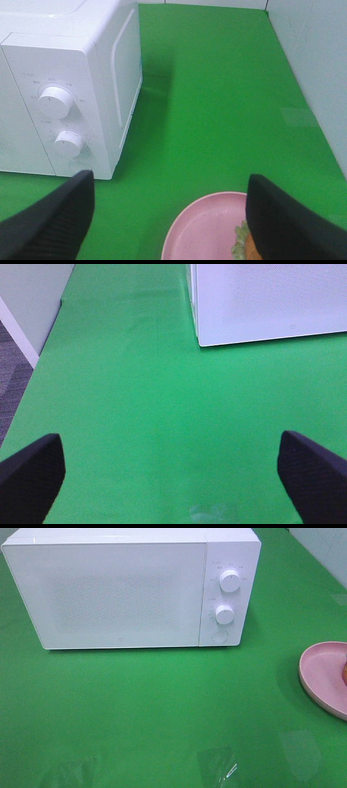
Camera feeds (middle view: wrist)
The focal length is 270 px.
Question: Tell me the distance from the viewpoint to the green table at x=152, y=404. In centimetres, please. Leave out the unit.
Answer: 42.6

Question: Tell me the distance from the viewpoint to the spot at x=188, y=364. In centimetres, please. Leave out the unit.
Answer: 47.6

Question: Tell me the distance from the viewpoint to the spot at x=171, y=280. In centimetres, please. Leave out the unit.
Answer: 67.5

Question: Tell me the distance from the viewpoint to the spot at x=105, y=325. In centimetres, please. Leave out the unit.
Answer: 57.8

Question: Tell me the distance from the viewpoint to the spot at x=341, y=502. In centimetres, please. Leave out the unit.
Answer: 8.2

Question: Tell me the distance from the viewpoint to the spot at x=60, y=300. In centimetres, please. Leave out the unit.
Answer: 67.1

